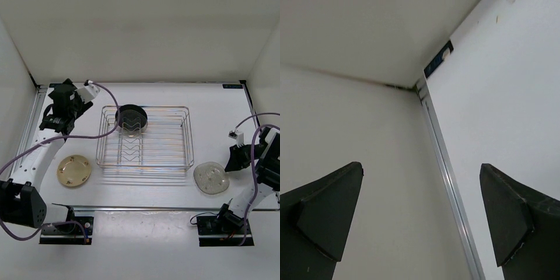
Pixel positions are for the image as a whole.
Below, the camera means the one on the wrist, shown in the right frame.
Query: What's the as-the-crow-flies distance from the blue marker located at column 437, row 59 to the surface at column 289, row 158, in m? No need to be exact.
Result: 0.38 meters.
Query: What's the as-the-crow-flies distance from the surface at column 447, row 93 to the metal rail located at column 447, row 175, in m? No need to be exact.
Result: 0.19 meters.
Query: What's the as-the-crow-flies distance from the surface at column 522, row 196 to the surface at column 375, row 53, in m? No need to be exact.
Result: 0.52 meters.
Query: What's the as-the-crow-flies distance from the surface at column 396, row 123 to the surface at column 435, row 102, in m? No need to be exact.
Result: 0.12 meters.
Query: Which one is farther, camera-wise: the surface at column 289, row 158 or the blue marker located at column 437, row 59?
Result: The blue marker located at column 437, row 59.
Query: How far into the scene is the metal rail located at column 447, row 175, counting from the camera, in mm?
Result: 540 millimeters.
